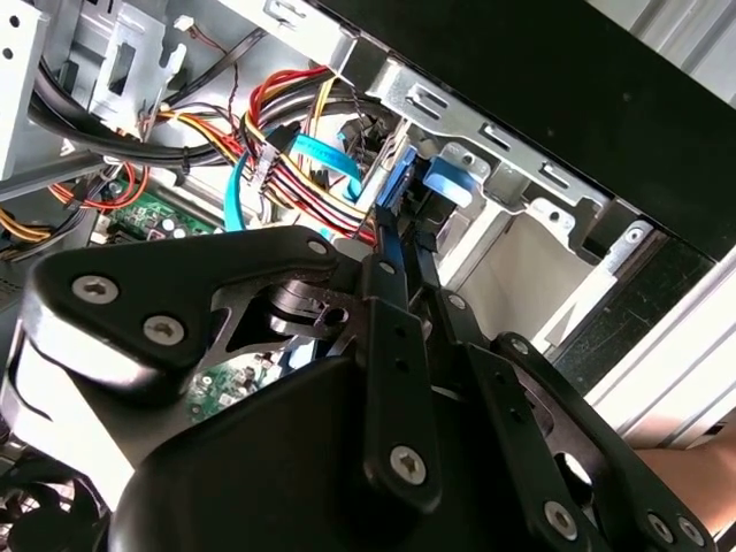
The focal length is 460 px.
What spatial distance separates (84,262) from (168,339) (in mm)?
20

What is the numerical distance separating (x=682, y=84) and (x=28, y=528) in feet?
1.403

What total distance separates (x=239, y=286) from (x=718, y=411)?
1.431 ft

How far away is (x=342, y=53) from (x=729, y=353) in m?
0.382

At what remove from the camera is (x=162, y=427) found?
0.067 meters

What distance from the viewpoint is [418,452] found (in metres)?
0.068

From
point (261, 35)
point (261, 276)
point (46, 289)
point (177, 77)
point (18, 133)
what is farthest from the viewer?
point (177, 77)

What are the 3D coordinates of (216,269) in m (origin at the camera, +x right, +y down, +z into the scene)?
(-0.028, -0.001, 0.085)

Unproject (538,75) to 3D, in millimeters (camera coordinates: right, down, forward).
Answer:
(47, -54, 123)

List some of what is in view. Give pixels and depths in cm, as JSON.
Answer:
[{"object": "disk", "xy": [443, 179], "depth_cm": 14.7}]

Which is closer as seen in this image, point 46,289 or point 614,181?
point 46,289

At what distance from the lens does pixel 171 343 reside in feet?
0.221

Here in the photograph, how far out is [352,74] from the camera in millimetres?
131

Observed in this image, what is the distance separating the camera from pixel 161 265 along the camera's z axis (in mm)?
80

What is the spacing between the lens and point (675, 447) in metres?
0.387

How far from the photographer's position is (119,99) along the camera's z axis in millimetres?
243

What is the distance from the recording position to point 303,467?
6.6cm

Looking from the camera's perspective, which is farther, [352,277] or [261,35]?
[261,35]
